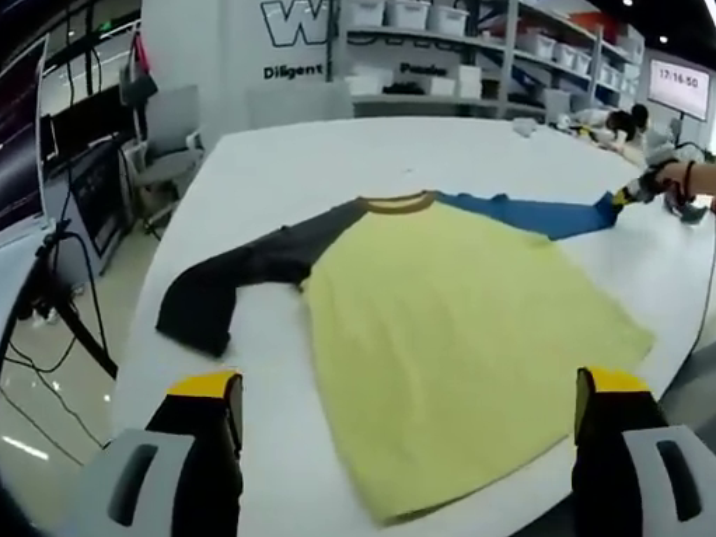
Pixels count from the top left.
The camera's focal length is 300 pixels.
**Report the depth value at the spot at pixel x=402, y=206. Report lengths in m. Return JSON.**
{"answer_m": 0.467}

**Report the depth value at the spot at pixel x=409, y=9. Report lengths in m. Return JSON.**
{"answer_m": 1.548}

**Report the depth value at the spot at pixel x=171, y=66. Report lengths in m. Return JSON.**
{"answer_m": 1.594}

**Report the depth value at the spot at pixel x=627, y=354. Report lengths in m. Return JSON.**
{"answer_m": 0.221}

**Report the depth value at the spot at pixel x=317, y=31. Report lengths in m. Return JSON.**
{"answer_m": 1.961}

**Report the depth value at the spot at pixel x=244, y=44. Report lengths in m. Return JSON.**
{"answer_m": 1.844}

